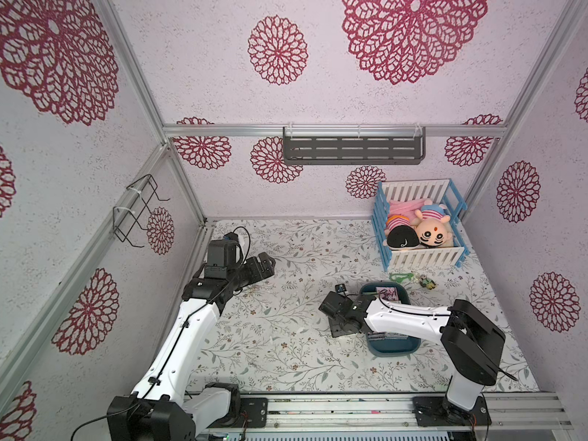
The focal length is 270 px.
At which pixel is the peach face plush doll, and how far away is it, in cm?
(431, 221), 104.2 cm
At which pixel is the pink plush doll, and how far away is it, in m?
(403, 211), 1.139 m
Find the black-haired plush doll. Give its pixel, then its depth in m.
(404, 235), 1.004 m
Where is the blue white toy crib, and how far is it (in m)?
(444, 191), 1.123 m
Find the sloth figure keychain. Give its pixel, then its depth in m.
(428, 283), 1.009 m
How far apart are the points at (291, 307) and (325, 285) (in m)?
0.149
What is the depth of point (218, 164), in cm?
107.4
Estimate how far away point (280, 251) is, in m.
1.124
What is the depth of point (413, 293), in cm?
100.2
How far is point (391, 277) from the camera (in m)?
1.045
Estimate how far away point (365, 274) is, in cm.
105.7
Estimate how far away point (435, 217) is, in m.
1.042
